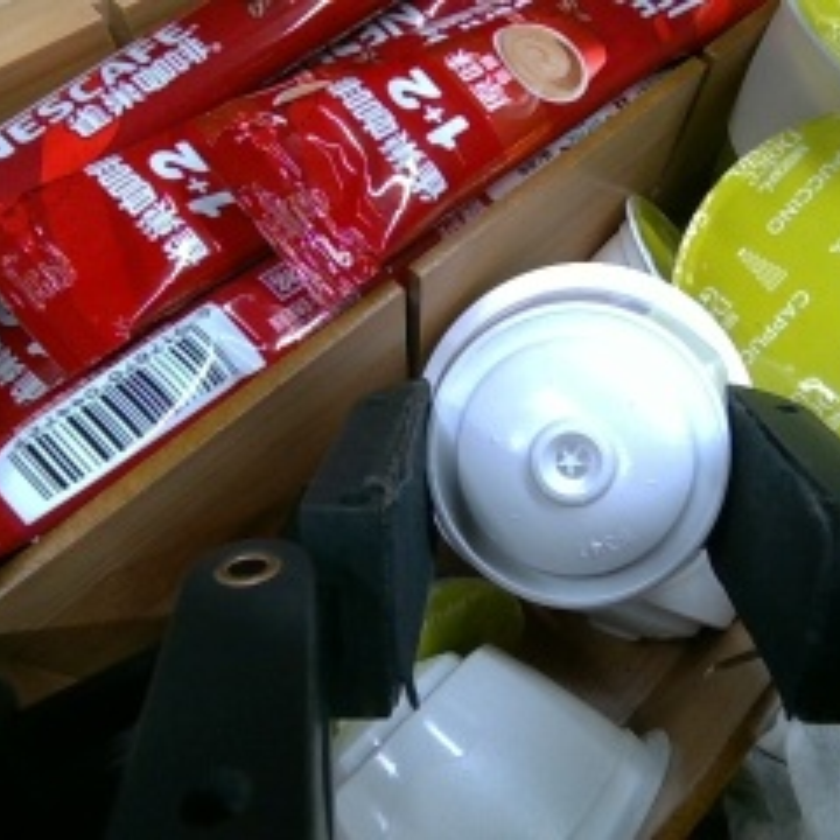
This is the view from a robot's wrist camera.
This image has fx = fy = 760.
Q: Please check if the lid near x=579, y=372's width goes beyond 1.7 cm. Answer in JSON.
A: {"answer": true}
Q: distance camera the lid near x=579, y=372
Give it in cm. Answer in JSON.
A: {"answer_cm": 8.9}
